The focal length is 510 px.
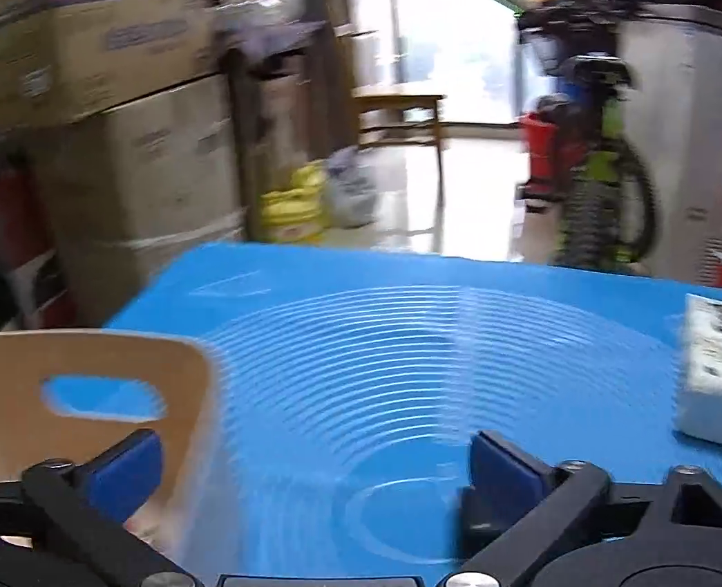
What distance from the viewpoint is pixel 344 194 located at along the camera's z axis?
1.747 metres

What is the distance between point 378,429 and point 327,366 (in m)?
0.083

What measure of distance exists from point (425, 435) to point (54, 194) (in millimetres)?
902

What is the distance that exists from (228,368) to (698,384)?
0.368m

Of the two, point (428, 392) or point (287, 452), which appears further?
point (428, 392)

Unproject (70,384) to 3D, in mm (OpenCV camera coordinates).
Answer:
(-253, 78, 397)

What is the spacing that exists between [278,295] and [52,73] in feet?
1.830

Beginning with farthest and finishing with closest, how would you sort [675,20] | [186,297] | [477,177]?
[477,177]
[675,20]
[186,297]

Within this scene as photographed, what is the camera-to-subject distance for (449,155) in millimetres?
2607

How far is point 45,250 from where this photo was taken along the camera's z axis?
3.206 ft

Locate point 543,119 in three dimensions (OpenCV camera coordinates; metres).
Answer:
(0.751, -0.710, 1.946)

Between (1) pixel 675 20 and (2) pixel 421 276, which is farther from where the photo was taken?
(1) pixel 675 20

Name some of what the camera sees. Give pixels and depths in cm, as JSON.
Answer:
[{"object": "bin", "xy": [2, 386], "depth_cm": 26.8}]

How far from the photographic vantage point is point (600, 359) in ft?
1.339

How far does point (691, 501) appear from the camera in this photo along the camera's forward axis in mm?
76

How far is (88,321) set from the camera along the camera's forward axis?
1071 millimetres

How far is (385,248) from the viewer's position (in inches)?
66.16

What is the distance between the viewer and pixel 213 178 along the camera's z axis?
1.124 metres
